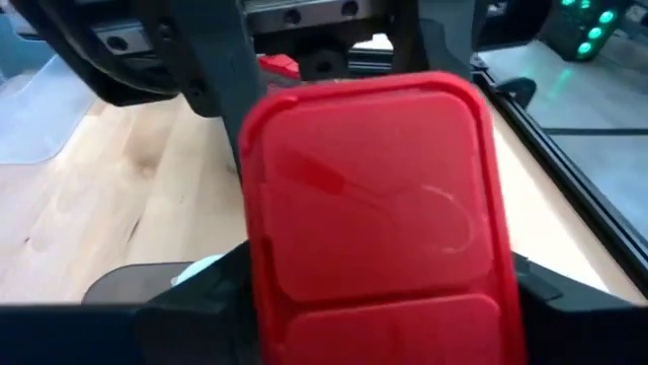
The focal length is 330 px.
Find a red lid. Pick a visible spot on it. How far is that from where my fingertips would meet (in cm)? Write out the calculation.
Where the fingertips would meet: at (353, 238), depth ≈ 10.9 cm
Red lid: at (386, 288), depth ≈ 5.7 cm
Forward = object depth - fingertip depth = 5.7 - 10.9 = -5.2 cm
Right of the fingertips ≈ 0.1 cm
Down from the fingertips ≈ 0.0 cm
Total distance = √(forward² + right² + down²) = √((-5.2)² + 0.1² + 0.0²) = 5.2 cm
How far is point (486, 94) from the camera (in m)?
0.544
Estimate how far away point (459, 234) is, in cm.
6.0
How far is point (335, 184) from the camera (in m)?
0.061
